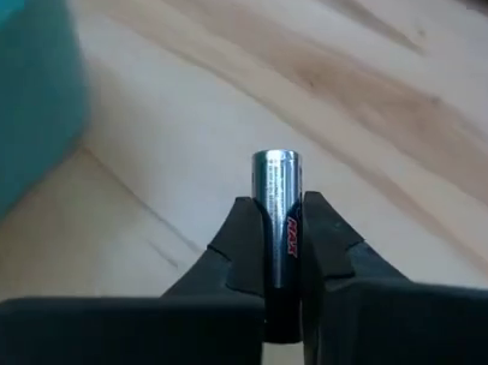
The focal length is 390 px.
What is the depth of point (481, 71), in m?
0.17
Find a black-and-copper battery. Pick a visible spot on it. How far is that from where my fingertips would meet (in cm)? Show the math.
Where the fingertips would meet: pixel (260, 217), depth ≈ 10.9 cm
Black-and-copper battery: pixel (277, 162), depth ≈ 9.8 cm
Forward = object depth − fingertip depth = 9.8 − 10.9 = -1.1 cm
Right of the fingertips ≈ 0.3 cm
Down from the fingertips ≈ -1.6 cm
Distance = √(forward² + right² + down²) = √((-1.1)² + 0.3² + (-1.6)²) = 2.0 cm
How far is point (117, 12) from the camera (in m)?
0.18
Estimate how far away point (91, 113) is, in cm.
15.7
